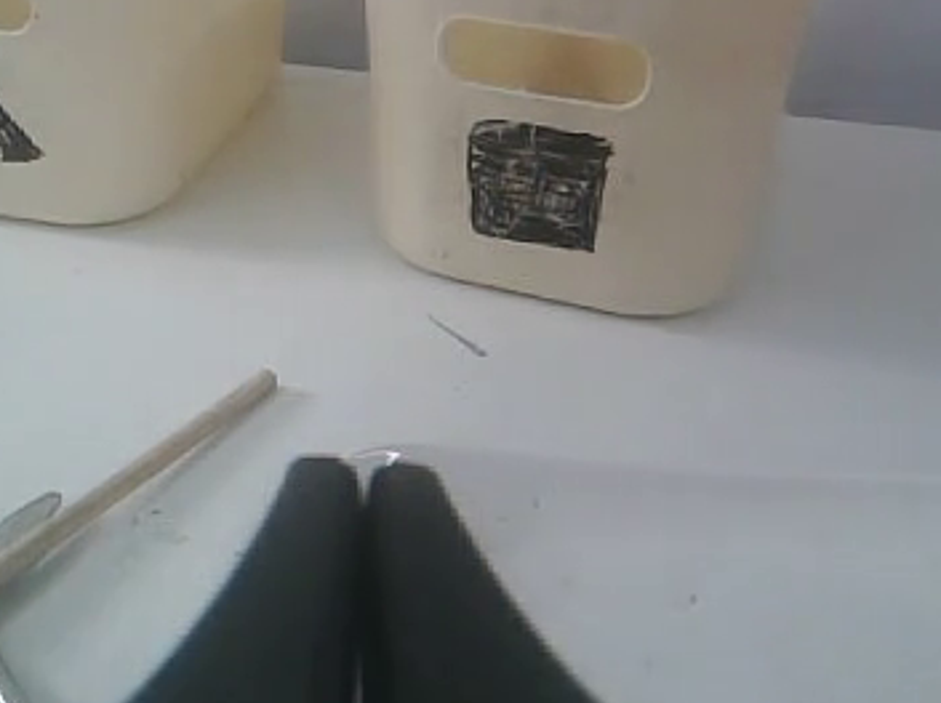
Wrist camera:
the large white plate at 918,677 horizontal side vs hand:
right
TCP approach offset of the large white plate at 918,677 (millimeters):
174
